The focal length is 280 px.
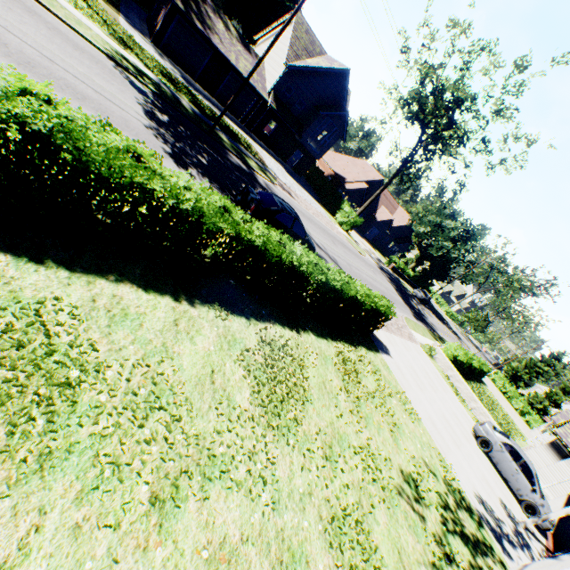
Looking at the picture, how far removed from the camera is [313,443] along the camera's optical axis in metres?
6.45

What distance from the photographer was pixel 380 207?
49.5 metres

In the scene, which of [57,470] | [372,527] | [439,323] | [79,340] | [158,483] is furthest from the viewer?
[439,323]

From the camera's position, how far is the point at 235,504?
14.3ft

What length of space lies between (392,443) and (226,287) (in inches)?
283

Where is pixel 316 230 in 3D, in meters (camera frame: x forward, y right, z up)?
(22.42, 2.49, 4.31)

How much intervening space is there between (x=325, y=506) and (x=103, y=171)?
24.1ft

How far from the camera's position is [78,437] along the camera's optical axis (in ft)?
11.5

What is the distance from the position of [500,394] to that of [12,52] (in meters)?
56.9

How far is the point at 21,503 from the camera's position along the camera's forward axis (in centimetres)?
285

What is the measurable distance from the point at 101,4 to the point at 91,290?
26.1m

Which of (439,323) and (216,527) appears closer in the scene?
(216,527)

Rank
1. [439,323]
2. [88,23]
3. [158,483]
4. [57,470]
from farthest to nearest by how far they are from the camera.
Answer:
[439,323] > [88,23] > [158,483] > [57,470]

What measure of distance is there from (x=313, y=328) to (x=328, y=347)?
86 centimetres

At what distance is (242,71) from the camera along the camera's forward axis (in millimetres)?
26141

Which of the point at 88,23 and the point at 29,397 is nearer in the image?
the point at 29,397

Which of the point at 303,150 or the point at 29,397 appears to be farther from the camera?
the point at 303,150

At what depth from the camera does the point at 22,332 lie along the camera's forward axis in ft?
12.3

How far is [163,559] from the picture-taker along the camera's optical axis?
3346 mm

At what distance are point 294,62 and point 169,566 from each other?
1400 inches

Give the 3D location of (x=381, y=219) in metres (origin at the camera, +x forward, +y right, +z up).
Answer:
(47.00, 15.94, 10.80)

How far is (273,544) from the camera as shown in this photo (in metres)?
4.38

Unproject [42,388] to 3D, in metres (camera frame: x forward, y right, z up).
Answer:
(3.56, -3.04, -1.30)
